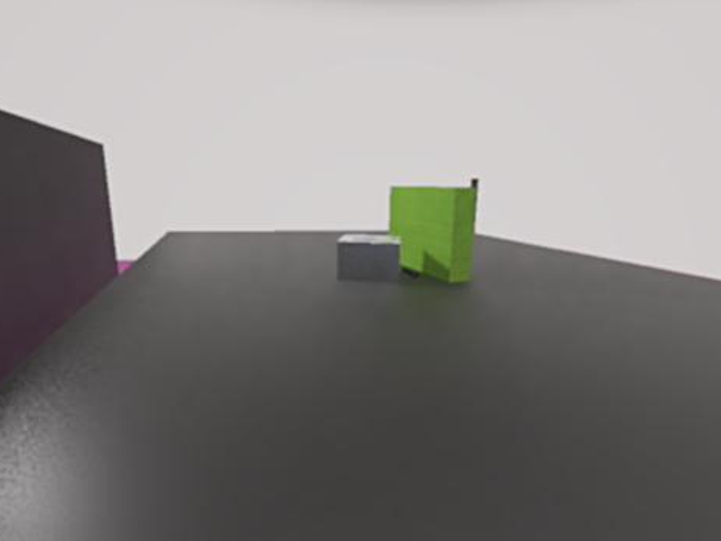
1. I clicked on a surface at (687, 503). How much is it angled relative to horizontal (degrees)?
0 deg
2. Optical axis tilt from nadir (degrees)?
79 deg
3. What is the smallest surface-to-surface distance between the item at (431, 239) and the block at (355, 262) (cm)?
3.3 cm
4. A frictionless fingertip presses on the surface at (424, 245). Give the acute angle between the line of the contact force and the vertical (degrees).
90 deg
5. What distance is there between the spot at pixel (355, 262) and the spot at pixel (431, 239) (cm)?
13.7 cm
